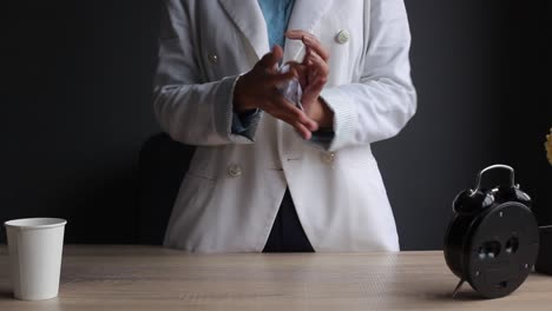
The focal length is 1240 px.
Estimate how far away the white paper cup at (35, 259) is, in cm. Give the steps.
Endpoints: (35, 217), (35, 300)
Actual span ≈ 9.2 cm
Span in pixels = 300 − 217 = 83 px
Distance from the camera = focal length × actual span ÷ span in pixels = 1240 × 9.2 ÷ 83 = 137.4 cm
